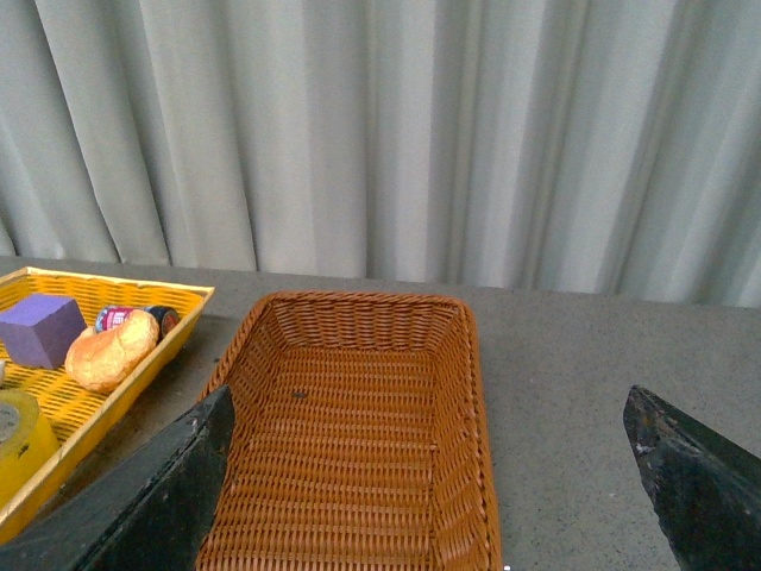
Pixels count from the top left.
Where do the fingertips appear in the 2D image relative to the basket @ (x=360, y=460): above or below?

above

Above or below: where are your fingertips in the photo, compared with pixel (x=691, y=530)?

above

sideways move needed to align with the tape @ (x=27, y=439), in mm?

287 millimetres left

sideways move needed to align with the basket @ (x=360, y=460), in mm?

26 millimetres left

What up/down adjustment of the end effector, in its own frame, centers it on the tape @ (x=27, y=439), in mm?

216 millimetres down

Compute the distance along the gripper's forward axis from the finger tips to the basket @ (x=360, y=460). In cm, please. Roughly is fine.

roughly 21 centimetres

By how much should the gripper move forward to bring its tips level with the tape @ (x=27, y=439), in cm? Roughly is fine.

roughly 18 centimetres

